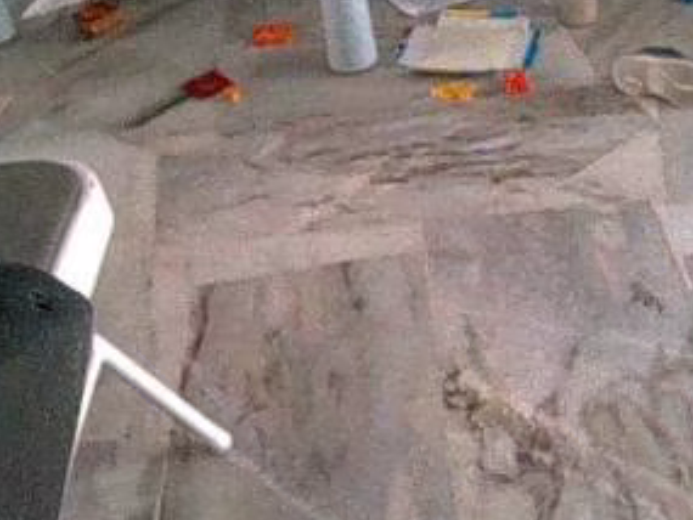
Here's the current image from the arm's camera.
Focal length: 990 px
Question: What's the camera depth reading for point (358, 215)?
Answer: Depth: 1.42 metres.

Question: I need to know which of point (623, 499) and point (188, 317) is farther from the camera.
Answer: The farther one is point (188, 317).

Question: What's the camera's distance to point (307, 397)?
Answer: Close to 1.16 metres.

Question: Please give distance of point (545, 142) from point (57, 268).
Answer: About 0.93 metres, straight-line.

